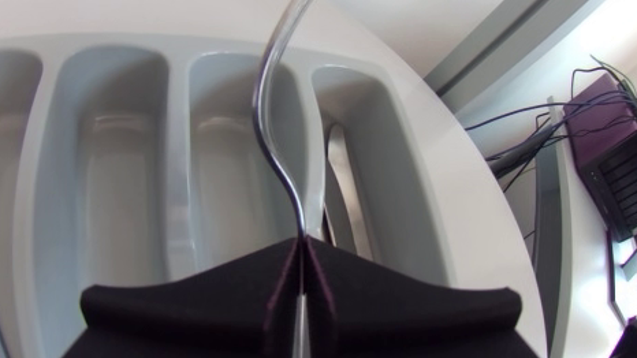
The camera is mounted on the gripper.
Does point (341, 118) fall at a range of less than 40 cm from the camera? (yes/no)
Answer: Yes
Could you estimate how far the metal handle at pixel (347, 189) is from the camera?
Answer: Looks like 20.5 cm.
So how far away from us is point (528, 28) in this picture?
Answer: Roughly 23.5 cm.
